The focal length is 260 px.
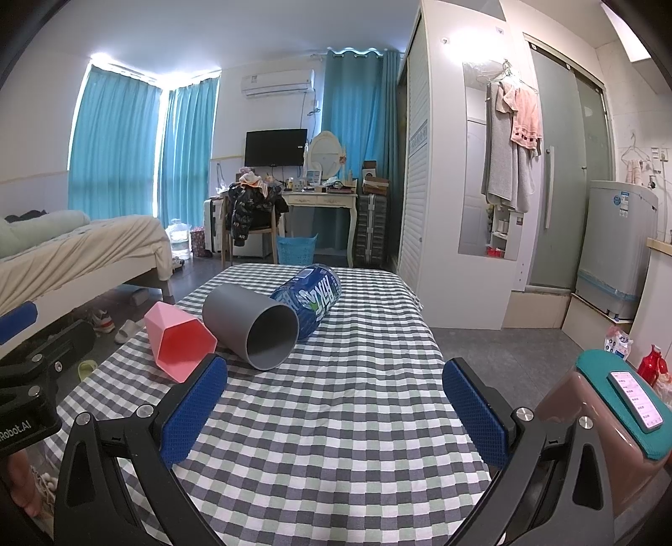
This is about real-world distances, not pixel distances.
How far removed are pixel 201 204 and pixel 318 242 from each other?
1.710 m

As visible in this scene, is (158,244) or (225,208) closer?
(158,244)

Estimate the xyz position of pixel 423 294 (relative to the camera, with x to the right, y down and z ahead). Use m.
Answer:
(0.474, 0.064, 1.343)

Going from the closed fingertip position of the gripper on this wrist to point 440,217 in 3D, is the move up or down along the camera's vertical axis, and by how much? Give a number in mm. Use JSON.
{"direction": "up", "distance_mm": 363}

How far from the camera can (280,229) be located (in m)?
2.393

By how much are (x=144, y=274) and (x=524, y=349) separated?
8.047ft

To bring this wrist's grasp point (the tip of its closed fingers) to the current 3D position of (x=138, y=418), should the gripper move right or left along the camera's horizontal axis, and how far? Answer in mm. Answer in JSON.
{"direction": "left", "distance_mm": 62}

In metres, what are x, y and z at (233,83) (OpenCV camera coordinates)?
(-1.294, -2.524, 2.368)

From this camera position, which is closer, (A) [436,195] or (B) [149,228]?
(A) [436,195]

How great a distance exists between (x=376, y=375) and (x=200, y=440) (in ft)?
0.575

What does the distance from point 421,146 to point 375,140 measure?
132.0cm

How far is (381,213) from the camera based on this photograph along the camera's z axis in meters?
2.306

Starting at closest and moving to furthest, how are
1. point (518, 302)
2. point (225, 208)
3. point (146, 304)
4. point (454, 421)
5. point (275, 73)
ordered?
point (454, 421) < point (518, 302) < point (146, 304) < point (225, 208) < point (275, 73)

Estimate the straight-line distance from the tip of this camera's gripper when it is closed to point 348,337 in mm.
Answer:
190

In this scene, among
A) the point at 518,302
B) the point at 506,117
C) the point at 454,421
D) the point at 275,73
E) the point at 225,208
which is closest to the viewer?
the point at 454,421

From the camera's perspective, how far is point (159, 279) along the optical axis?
1.496m

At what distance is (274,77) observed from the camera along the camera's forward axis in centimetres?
225.3

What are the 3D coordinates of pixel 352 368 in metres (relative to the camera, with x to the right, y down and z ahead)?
(0.017, 0.088, 0.257)

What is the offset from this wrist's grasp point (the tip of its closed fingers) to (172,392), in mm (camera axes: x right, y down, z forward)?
(-60, 3, -56)

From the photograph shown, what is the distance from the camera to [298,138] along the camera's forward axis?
250.8cm

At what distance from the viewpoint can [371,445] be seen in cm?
16.5

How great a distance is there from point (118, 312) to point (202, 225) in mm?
2047

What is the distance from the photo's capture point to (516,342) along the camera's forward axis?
1206 mm

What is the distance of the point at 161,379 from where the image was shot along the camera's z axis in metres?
0.208

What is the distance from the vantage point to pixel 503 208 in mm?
1141

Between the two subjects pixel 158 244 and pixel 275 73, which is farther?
pixel 275 73

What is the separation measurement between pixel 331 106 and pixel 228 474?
10.103 ft
